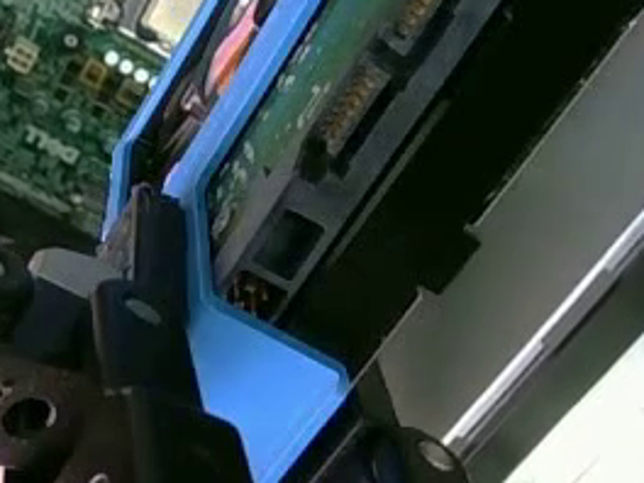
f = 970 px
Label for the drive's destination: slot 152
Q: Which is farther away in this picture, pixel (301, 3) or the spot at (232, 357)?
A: Pixel (301, 3).
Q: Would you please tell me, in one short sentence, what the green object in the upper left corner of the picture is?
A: It is a green circuit board.
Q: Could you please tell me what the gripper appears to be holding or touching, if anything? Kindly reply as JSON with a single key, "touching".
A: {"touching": "blue frame"}
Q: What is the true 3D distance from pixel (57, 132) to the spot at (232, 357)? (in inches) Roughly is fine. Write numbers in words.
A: Thirteen inches.
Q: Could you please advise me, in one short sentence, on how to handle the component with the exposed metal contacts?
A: Hold it gently by its edges and avoid touching the exposed contacts.
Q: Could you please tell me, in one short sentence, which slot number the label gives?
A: The label gives slot 152.
